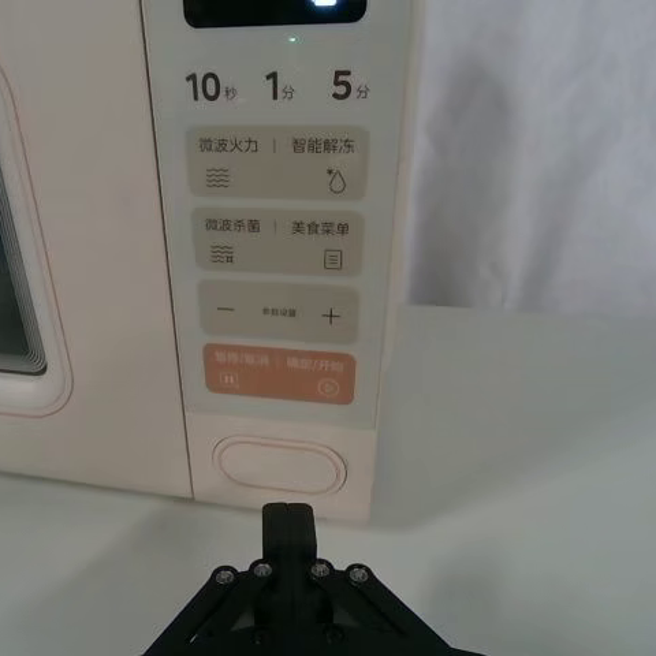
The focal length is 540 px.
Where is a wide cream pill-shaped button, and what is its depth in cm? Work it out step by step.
Position in the image: (282, 466)
Edge pixels: (214, 458), (346, 472)
Apparent span = √((346 − 214)² + (472 − 458)²) = 133 px
Real span ≈ 5.7 cm
Depth = focal length × real span / apparent span = 540 × 5.7 / 133 = 23.1 cm
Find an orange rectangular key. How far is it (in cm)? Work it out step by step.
Position in the image: (284, 376)
Edge pixels: (204, 367), (355, 379)
Apparent span = √((355 − 204)² + (379 − 367)²) = 151 px
Real span ≈ 5.9 cm
Depth = focal length × real span / apparent span = 540 × 5.9 / 151 = 21.1 cm
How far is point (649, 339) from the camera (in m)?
0.403
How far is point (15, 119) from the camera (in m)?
0.185
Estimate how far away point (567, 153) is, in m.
0.464
